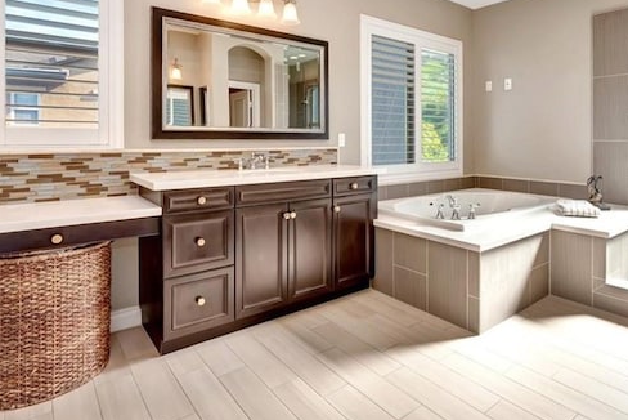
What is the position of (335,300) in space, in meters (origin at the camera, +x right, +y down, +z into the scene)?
(0.15, 0.61, 2.82)

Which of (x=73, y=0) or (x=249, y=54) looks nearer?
(x=73, y=0)

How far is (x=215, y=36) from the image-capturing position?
8.56 ft

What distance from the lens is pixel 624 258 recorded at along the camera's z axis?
8.85 feet

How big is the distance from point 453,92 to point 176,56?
2.82 m

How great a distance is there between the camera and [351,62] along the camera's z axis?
3.27 m

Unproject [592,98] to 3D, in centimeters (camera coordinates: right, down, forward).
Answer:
(241, -96, 332)

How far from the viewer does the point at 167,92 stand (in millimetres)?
2467

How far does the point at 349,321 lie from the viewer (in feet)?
8.27

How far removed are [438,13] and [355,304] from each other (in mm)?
2936

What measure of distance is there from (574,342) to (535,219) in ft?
3.00

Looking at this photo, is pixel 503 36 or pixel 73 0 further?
pixel 503 36

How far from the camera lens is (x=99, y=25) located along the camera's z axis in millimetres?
2229

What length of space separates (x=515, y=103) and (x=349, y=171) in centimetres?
228

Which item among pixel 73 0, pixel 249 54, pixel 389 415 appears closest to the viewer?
pixel 389 415

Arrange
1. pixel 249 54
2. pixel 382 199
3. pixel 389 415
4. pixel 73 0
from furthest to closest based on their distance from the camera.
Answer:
pixel 382 199, pixel 249 54, pixel 73 0, pixel 389 415

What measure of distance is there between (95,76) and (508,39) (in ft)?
12.0

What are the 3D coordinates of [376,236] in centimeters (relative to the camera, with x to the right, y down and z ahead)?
(45, 19, 294)

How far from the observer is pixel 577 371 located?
6.26 ft

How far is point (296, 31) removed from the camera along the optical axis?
295 centimetres

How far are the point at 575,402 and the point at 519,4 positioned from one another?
3.60m

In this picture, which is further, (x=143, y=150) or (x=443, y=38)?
(x=443, y=38)

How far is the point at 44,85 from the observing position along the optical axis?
214 cm
